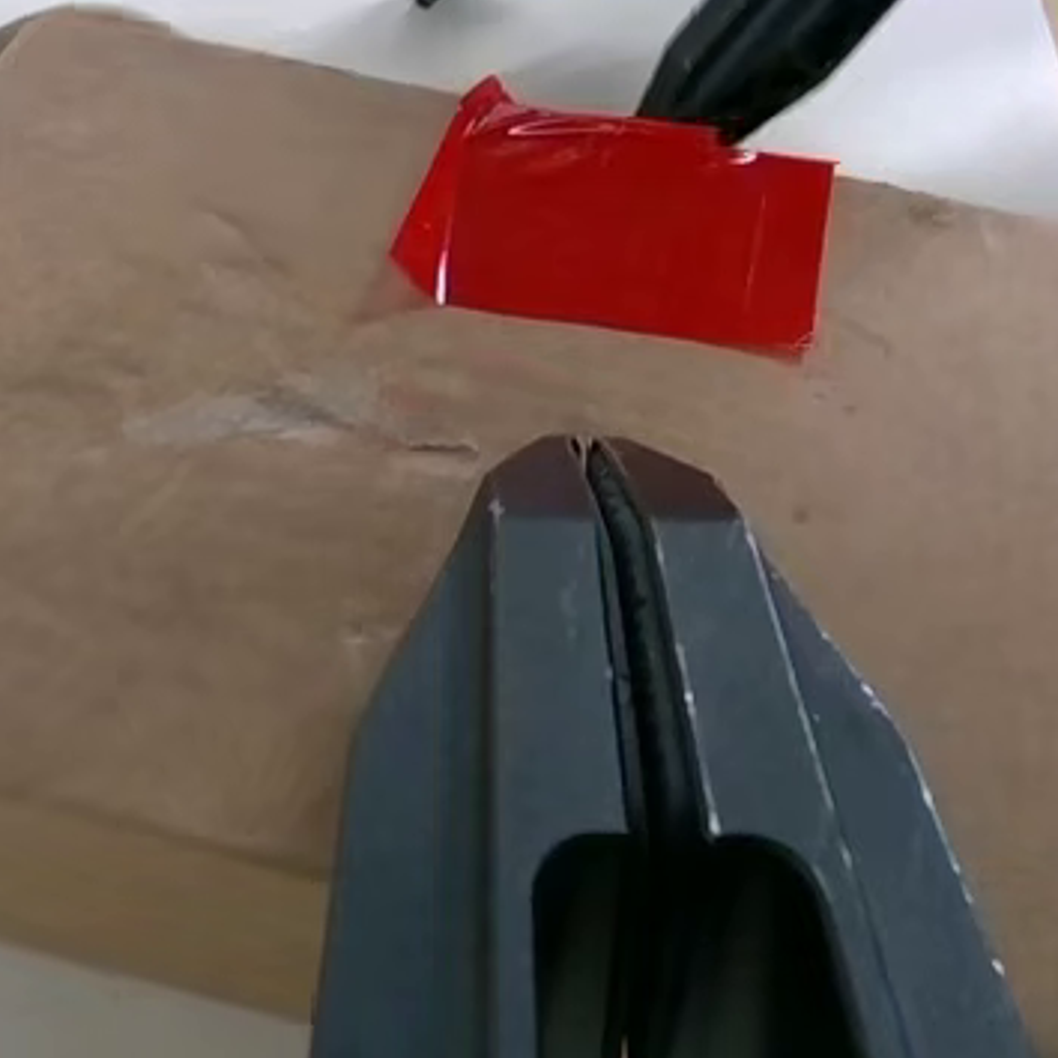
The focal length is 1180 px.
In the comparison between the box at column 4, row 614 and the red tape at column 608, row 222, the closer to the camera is the box.
